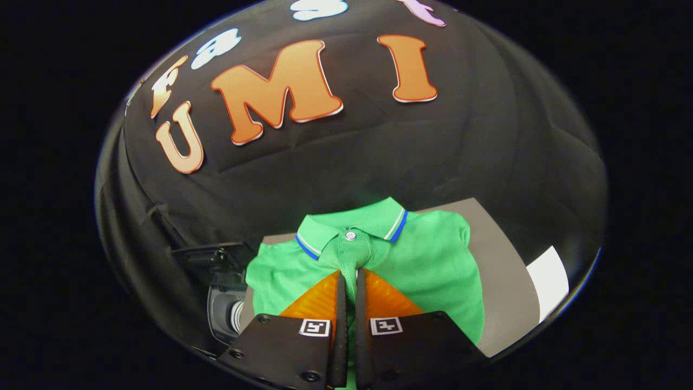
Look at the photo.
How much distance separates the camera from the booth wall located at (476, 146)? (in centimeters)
About 55.1 cm.
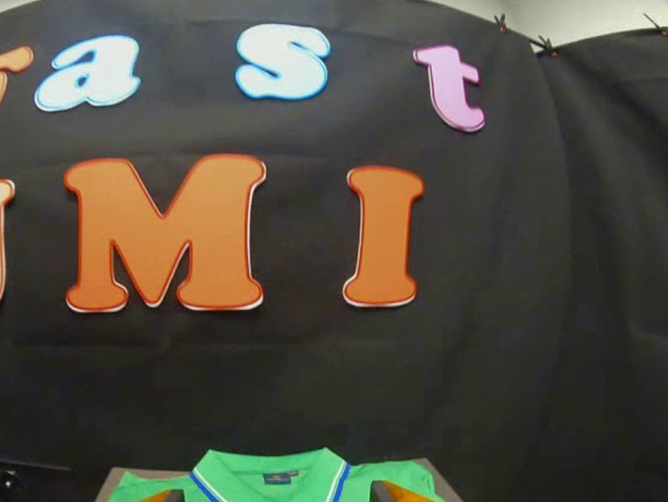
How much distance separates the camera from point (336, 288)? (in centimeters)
About 73.3 cm.
